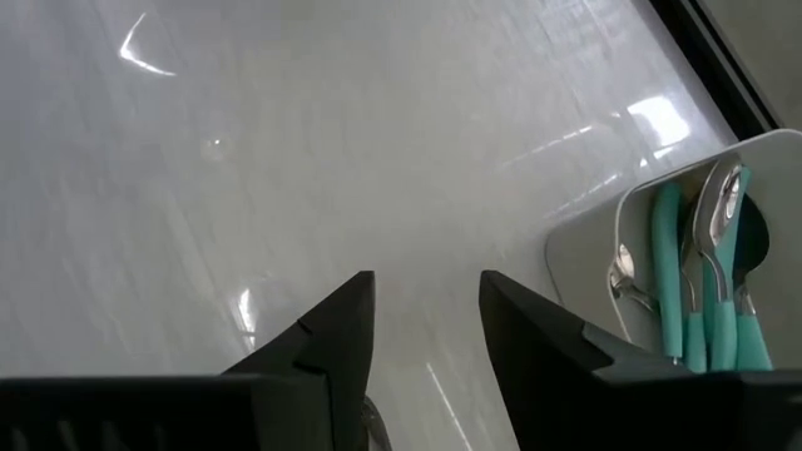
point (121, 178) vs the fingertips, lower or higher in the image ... Higher.
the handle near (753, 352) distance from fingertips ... 0.24 m.
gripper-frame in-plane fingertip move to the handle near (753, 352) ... Right by 0.19 m / down by 0.10 m.
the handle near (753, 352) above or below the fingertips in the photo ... Below.
